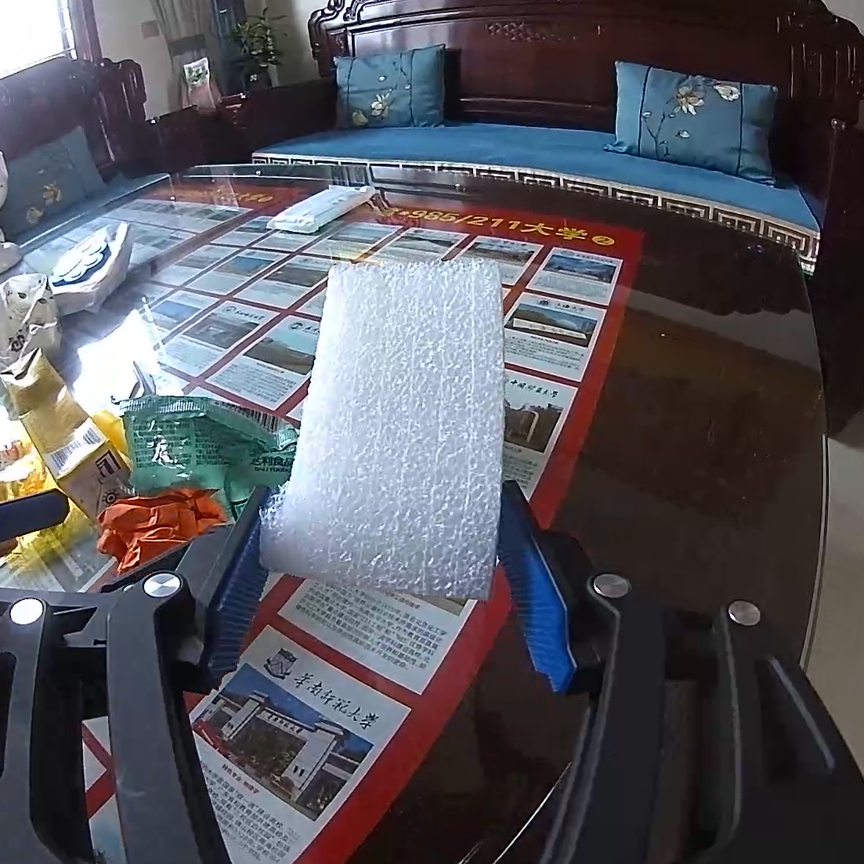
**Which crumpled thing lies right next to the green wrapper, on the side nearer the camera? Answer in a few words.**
A crumpled orange wrapper

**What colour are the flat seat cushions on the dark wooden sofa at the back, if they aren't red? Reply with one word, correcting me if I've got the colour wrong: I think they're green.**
Blue

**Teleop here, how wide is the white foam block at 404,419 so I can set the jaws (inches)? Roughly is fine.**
2

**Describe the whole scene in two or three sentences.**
A gripper with black arms and blue pads holds a piece of white foam over a glossy dark table. A red-bordered poster with pictures and Chinese text about universities lies on the table, with wrappers and other packaging gathered on the left. Behind the table are carved dark wooden seats with cushions and floral pillows, and bright light comes from a window at the upper left.

